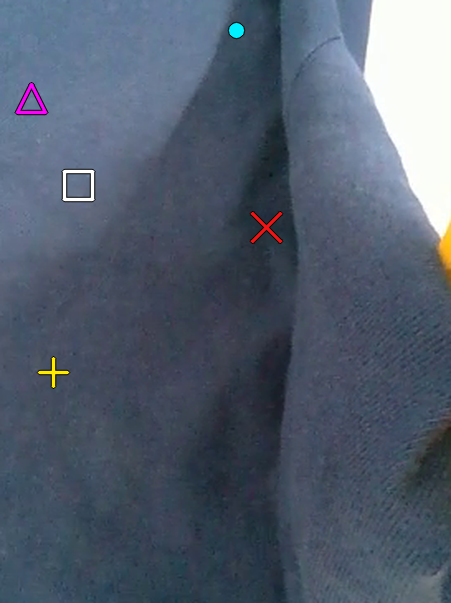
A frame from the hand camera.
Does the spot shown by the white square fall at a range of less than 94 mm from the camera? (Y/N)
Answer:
N.
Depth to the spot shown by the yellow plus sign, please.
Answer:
Roughly 179 mm.
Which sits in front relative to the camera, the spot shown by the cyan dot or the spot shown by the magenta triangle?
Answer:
The spot shown by the magenta triangle.
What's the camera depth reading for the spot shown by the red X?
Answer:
Roughly 227 mm.
